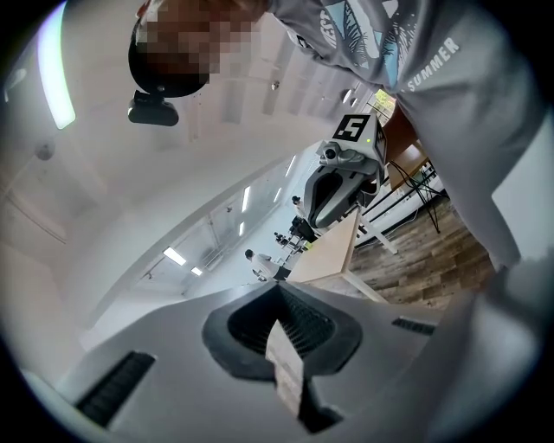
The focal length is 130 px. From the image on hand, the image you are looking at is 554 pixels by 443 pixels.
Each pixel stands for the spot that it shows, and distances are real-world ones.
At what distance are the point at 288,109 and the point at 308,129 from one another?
0.903 m

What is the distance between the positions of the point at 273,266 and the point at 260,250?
334.9 cm

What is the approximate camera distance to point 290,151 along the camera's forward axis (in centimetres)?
251.8

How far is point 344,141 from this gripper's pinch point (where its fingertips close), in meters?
0.198

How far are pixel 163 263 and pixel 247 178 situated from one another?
3.412 metres

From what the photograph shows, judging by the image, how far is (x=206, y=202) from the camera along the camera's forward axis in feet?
4.552

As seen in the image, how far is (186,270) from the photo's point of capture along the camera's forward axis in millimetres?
4152

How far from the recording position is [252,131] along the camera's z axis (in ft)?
7.993

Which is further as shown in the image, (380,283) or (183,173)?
(183,173)

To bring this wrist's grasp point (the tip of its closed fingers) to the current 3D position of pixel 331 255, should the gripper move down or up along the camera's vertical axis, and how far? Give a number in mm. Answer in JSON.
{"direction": "down", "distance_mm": 266}

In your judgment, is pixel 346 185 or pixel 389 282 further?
pixel 389 282

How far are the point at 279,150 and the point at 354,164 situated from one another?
2567 mm

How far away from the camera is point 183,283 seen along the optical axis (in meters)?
4.443

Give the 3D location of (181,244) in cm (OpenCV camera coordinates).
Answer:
(-279.2, 72.1, 324.8)

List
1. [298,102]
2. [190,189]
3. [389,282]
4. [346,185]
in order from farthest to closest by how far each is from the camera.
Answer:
[298,102], [190,189], [389,282], [346,185]

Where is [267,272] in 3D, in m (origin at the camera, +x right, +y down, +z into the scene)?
(-0.215, 1.075, 2.504)

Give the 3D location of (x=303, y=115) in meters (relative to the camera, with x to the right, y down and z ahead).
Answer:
(0.927, -3.776, 3.936)

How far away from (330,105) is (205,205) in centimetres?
605.1

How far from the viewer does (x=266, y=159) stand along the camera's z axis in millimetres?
2109

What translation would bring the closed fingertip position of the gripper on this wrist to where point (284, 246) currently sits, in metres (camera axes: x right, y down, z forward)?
(0.283, 1.116, 5.540)

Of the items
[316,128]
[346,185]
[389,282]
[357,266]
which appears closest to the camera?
[346,185]

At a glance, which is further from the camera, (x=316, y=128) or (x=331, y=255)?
(x=316, y=128)

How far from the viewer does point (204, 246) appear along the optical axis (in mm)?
4560

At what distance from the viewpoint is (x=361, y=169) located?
155 millimetres

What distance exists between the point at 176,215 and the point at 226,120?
7.141ft

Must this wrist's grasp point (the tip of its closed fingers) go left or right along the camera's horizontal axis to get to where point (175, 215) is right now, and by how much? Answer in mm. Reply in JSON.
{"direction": "left", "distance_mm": 1108}

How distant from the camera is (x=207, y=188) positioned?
1479 mm
